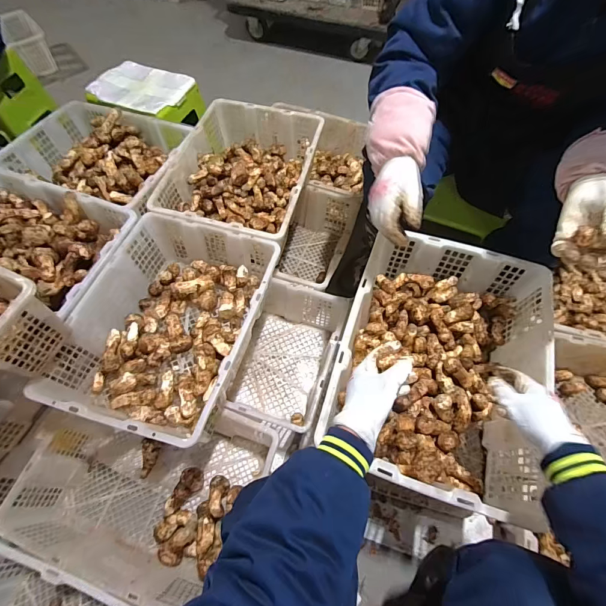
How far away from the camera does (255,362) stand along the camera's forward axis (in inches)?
39.64

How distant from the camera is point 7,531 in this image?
697mm

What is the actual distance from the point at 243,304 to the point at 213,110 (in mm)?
646

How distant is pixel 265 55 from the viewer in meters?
1.725

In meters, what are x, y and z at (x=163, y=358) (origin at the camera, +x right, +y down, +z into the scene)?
(-0.329, 0.129, 0.810)

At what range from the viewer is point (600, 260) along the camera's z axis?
0.495 metres

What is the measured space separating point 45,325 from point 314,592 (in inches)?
24.10

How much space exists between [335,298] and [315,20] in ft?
5.565

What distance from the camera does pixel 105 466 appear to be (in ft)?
2.884

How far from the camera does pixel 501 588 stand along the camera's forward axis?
412 mm

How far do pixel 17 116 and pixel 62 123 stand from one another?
1.860 feet

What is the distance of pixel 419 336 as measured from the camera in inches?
29.68

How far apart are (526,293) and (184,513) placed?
910mm

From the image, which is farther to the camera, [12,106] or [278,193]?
[12,106]

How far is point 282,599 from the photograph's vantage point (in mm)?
306

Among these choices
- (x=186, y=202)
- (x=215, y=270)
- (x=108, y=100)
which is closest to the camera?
(x=215, y=270)

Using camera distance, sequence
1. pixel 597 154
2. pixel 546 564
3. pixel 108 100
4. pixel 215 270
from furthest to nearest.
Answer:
1. pixel 108 100
2. pixel 215 270
3. pixel 597 154
4. pixel 546 564

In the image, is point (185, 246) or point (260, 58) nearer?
point (185, 246)

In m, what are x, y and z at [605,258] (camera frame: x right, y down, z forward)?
(0.431, -0.064, 0.490)

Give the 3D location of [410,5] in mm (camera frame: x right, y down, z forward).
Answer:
(191, -530, 614)

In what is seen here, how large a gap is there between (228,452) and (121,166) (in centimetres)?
87.4

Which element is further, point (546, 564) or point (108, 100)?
point (108, 100)

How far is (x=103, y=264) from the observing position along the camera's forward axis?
788 mm
